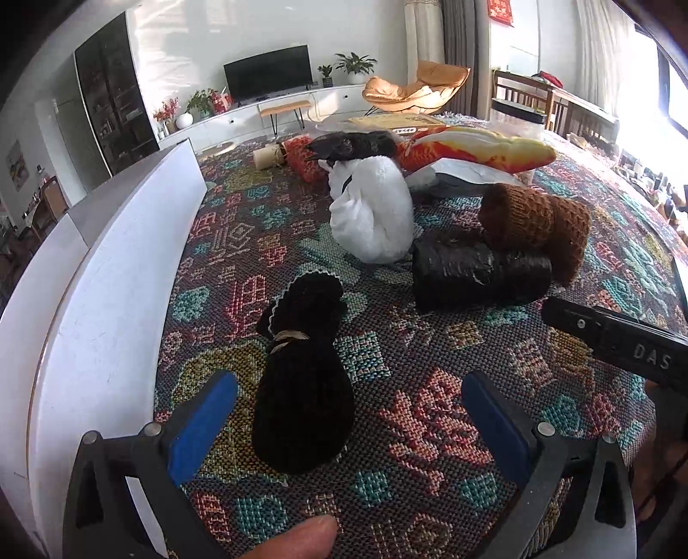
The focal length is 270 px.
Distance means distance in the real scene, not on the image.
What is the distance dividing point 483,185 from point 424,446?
18.6 cm

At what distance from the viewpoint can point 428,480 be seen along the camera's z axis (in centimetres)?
11.3

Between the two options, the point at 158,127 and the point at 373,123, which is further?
the point at 158,127

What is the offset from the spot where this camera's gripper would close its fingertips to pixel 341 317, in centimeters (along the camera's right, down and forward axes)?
(-0.4, -1.9, 5.6)

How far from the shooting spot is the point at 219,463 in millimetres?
125

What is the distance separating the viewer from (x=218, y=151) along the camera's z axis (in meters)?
2.053

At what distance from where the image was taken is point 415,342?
0.171m

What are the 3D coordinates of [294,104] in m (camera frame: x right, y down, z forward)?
(-0.515, -1.848, 2.035)

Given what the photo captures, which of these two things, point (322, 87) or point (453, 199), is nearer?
point (453, 199)

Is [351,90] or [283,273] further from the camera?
[351,90]

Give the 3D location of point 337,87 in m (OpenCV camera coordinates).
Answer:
(-0.105, -2.108, 2.075)

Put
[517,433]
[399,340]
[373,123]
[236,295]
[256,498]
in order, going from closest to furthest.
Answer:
[517,433] → [256,498] → [399,340] → [236,295] → [373,123]

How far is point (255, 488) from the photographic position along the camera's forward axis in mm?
117

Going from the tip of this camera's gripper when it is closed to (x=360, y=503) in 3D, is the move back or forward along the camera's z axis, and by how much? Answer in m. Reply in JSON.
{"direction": "back", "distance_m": 0.021}

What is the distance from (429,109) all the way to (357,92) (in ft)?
3.337

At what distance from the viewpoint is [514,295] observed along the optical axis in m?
0.160

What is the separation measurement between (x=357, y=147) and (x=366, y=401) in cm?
21.4

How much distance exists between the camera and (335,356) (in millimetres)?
149

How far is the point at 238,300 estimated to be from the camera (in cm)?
21.0

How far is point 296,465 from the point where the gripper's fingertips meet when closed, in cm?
6.1

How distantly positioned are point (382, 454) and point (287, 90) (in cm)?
301.4

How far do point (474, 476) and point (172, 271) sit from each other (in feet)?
1.004

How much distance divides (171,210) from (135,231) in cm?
8.8

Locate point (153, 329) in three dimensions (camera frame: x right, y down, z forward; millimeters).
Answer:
(-164, 29, 178)

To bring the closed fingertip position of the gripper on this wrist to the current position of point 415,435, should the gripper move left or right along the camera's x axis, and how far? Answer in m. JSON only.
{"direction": "right", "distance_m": 0.038}

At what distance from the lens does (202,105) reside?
1.930 meters

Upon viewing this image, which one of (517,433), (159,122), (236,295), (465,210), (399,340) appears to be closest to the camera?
(517,433)
